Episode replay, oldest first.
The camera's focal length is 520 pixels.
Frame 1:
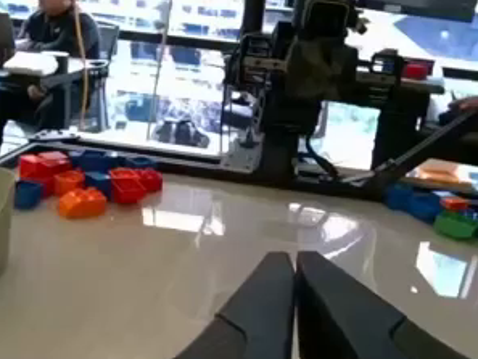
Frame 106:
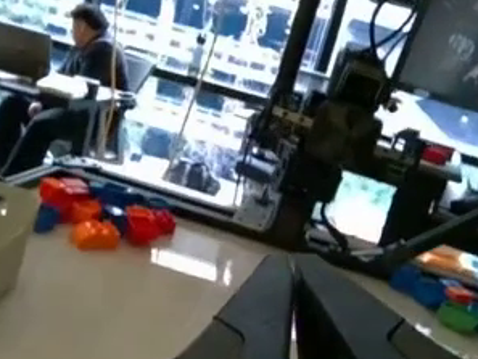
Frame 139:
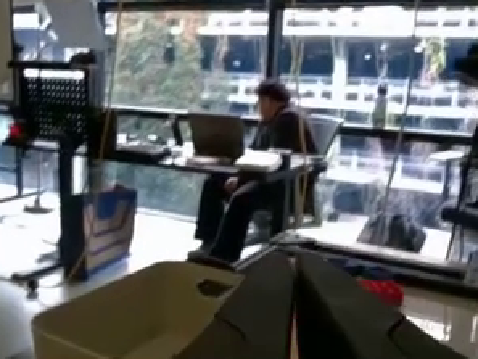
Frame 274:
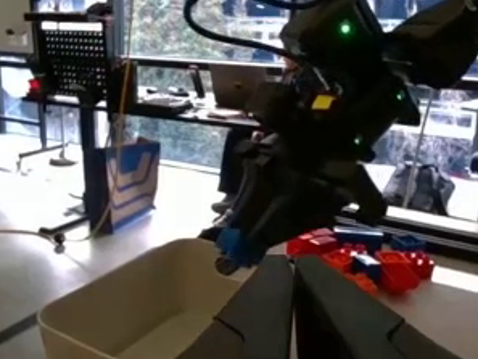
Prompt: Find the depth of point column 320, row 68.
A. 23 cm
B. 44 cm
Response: B. 44 cm

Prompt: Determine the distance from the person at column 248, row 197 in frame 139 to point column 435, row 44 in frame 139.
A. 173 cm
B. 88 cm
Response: A. 173 cm

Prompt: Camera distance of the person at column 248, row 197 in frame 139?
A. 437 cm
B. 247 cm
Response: B. 247 cm

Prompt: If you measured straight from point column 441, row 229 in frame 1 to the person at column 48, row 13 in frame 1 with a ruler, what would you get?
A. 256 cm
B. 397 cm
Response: A. 256 cm

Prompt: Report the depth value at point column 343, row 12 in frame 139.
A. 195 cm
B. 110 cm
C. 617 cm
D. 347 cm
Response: D. 347 cm

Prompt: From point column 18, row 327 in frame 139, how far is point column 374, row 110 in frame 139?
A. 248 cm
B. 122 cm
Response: A. 248 cm

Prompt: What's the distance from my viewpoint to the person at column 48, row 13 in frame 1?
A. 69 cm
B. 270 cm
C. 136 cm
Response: B. 270 cm

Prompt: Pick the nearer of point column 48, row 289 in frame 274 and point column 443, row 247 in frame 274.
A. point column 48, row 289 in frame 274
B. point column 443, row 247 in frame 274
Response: B. point column 443, row 247 in frame 274

